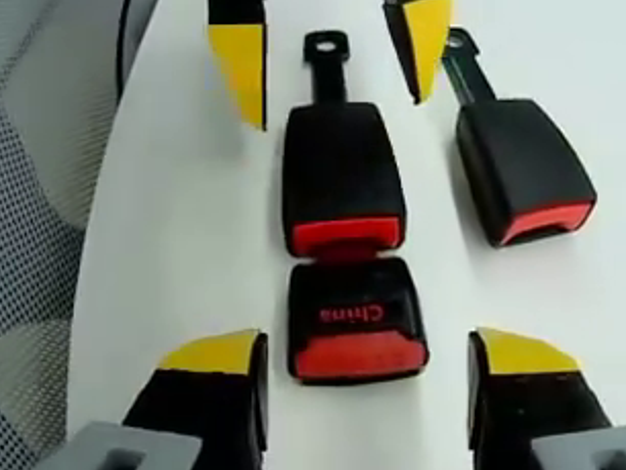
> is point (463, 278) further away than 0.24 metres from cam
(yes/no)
No
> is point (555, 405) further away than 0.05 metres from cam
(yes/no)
Yes
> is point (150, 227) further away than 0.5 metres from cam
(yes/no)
No
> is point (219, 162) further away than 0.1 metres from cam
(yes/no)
Yes
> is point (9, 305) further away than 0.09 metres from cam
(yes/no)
Yes
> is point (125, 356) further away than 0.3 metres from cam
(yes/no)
No
